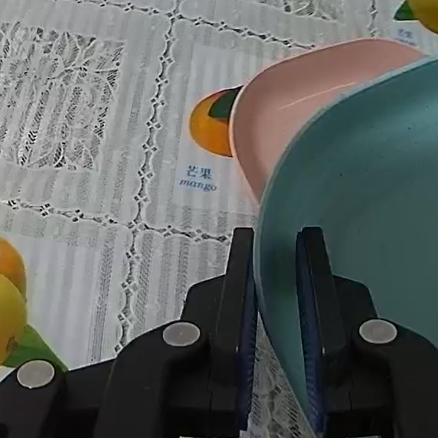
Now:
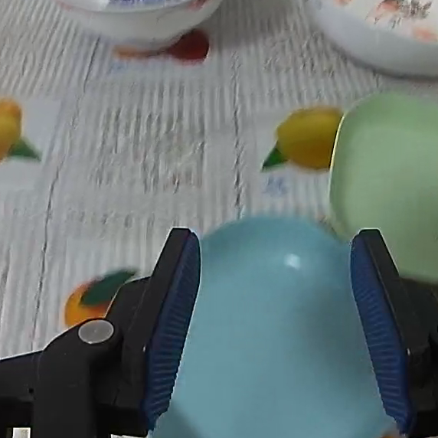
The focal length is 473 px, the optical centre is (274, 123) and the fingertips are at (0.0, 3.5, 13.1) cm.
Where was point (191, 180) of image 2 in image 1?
[326, 13]
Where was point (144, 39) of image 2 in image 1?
out of view
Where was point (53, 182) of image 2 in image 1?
out of view
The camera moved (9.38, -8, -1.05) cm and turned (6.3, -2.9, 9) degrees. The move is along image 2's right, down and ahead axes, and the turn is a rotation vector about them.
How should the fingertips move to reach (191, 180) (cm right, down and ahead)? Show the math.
Match in image 1: (326, 13)
Lens distortion: small
With the camera's turn undone = (326, 13) rotated by (-6.3, 2.9, -9) degrees = (335, 57)
Shift in x = 335 - 191 = 144 px
Pixels from centre = 335 - 274 = 61 px
Depth = (focal length · move right - pixels from centre · move ahead) / shift = (473 · 9.38 - 61 · (-1.05)) / 144 = (4436.74 - (-64.05)) / 144 = 4500.79 / 144 = 31.3 cm
Right of the camera = (x - centre x) · depth / focal length = (191 - 274) · 31.3 / 473 = -5.5 cm
Down from the camera = (y - centre y) · depth / focal length = (180 - 123) · 31.3 / 473 = 3.8 cm
Offset = (right, down, depth) - fingertips = (-5.5, 3.8, 31.3) - (0.0, 3.5, 13.1) = (-5.5, 0.3, 18.2) cm
Between the fingers? no
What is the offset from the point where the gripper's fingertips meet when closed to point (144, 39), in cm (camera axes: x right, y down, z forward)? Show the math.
Match in image 1: out of view, so can't triangulate
Estimated depth ≈ 34.5 cm
Right of the camera ≈ -9.9 cm
Down from the camera ≈ -6.4 cm
Offset = (right, down, depth) - fingertips = (-9.9, -6.4, 34.5) - (0.0, 3.5, 13.1) = (-9.9, -9.9, 21.4) cm
Between the fingers? no
